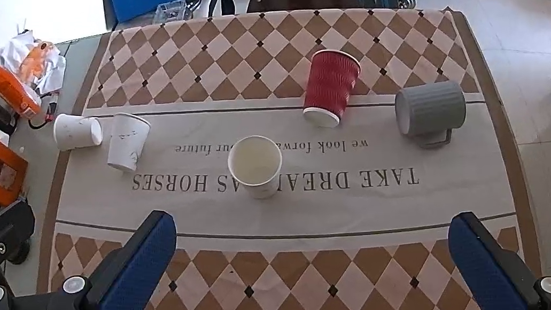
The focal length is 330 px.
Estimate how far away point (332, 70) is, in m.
0.55
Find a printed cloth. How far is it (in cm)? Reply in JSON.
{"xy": [448, 185], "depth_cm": 52.0}
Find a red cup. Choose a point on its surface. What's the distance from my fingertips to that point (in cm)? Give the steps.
Where the fingertips would meet: pixel (314, 210), depth ≈ 12.9 cm
Red cup: pixel (331, 88), depth ≈ 53.7 cm
Ahead = object depth - fingertip depth = 53.7 - 12.9 = 40.8 cm
Right of the fingertips ≈ 3.1 cm
Down from the fingertips ≈ -8.7 cm
Total distance = √(ahead² + right² + down²) = √(40.8² + 3.1² + (-8.7)²) = 41.8 cm
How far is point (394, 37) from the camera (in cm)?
69.2
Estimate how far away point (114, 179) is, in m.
0.53
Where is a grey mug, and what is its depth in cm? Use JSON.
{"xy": [430, 110], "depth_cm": 50.7}
